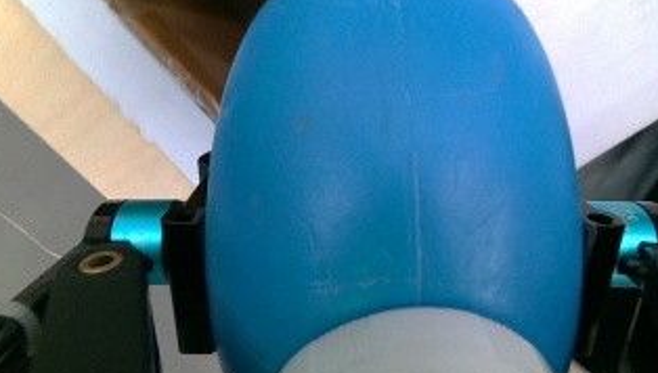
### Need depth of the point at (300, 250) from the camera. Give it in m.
0.07 m

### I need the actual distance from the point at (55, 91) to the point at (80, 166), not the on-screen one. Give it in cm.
6 cm

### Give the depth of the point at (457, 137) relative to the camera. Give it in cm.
7 cm

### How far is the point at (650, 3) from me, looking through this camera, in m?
0.32 m

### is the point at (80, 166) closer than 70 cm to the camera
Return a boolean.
True

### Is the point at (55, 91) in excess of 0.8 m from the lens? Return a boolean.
False

